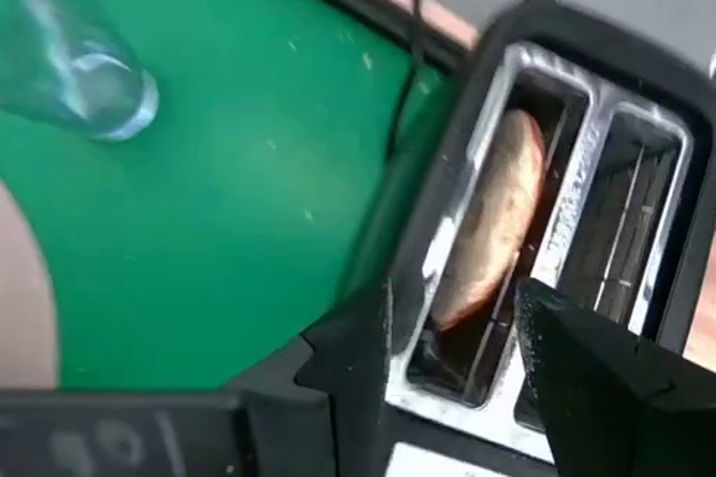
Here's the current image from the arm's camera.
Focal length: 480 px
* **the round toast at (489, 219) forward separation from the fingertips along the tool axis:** 2.7 in
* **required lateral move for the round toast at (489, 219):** right
